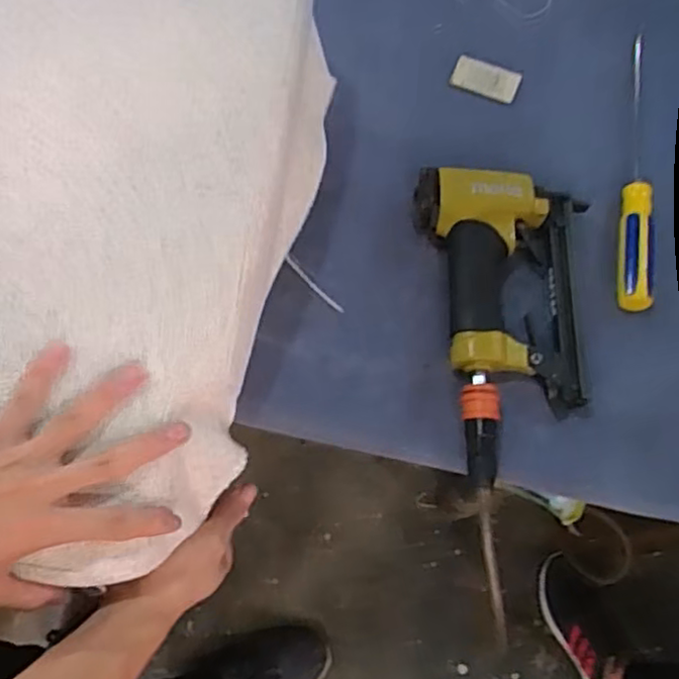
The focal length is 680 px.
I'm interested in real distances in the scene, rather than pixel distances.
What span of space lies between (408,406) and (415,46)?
1.174 feet

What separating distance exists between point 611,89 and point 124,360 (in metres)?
0.495

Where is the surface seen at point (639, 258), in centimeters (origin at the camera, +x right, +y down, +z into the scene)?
(24.5, -6.7, 55.9)

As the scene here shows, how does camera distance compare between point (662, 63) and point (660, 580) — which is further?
point (660, 580)

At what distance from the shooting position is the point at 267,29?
1.617 feet

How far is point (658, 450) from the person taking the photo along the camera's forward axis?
1.733 feet

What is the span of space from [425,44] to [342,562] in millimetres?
890

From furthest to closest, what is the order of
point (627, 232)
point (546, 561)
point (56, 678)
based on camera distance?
point (546, 561), point (627, 232), point (56, 678)

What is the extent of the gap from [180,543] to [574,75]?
1.764 ft

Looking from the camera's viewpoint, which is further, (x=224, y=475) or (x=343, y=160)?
(x=343, y=160)

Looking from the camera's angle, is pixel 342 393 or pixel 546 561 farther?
pixel 546 561

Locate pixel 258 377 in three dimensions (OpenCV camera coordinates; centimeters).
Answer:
(-6.4, 3.0, 53.3)

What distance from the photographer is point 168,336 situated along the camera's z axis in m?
0.466

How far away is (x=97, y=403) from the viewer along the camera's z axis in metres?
0.445

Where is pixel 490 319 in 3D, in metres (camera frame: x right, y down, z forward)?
(0.124, -0.016, 0.559)

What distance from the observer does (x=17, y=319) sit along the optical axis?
0.467 metres

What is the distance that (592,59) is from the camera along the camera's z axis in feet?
2.101

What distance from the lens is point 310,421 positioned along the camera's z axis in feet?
1.752

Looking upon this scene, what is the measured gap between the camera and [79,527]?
426 mm

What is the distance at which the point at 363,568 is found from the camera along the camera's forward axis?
122.2 cm

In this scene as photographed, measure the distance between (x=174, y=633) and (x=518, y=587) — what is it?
2.021 ft

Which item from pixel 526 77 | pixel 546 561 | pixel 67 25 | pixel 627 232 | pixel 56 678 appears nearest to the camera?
pixel 56 678

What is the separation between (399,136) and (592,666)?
3.057 feet
